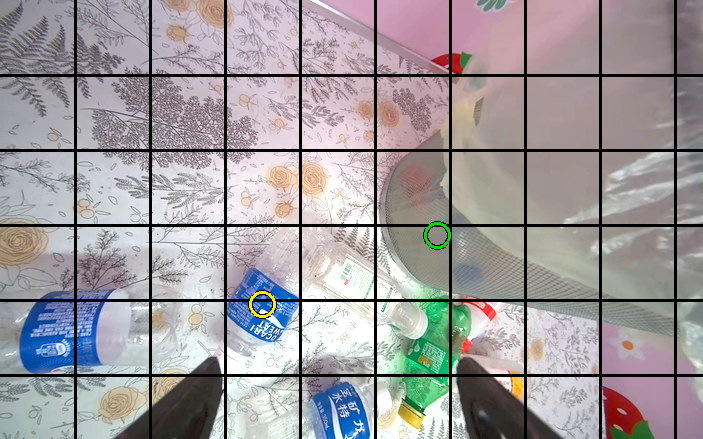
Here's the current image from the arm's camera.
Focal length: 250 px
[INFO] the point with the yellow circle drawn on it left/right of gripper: left
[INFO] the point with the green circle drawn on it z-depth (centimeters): 27.3
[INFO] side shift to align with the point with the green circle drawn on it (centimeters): right 11.0
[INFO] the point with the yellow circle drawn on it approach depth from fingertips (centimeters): 11.5
